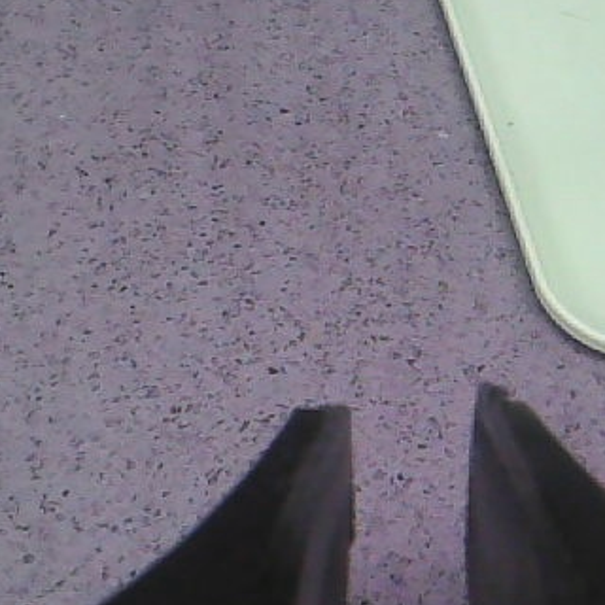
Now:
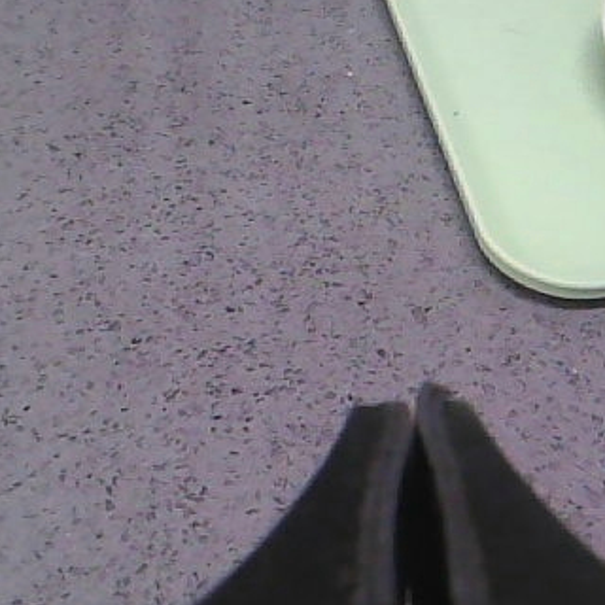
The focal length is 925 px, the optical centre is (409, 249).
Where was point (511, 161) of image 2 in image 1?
[570, 183]
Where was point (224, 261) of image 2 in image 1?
[264, 311]
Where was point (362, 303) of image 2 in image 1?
[411, 361]
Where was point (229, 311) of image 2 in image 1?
[272, 372]
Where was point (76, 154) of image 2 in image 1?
[106, 179]
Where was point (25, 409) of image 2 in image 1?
[63, 494]
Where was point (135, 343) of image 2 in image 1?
[174, 412]
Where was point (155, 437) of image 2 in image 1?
hidden
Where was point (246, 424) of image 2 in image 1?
hidden
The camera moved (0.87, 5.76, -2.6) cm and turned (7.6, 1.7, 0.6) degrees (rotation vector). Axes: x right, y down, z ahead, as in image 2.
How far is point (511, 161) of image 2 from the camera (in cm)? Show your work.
Match in image 1: (570, 183)
Lens distortion: small
Without the rotation = (570, 183) rotated by (-7.6, -1.7, -0.6) degrees = (542, 304)
Disparity in y = 304 - 161 = 143 px
Pixels from centre = 304 - 249 = 55 px
Depth = (focal length * move down - pixels from centre * move ahead) / disparity = (925 * 5.76 - 55 * (-2.6)) / 143 = (5328 - (-143)) / 143 = 5471 / 143 = 38.3 cm
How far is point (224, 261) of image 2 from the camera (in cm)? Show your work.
Match in image 1: (264, 311)
Lens distortion: small
Without the rotation = (264, 311) rotated by (-7.6, -1.7, -0.6) degrees = (234, 438)
Disparity in y = 438 - 261 = 177 px
Pixels from centre = 438 - 249 = 189 px
Depth = (focal length * move down - pixels from centre * move ahead) / disparity = (925 * 5.76 - 189 * (-2.6)) / 177 = (5328 - (-491.4)) / 177 = 5819.4 / 177 = 32.9 cm
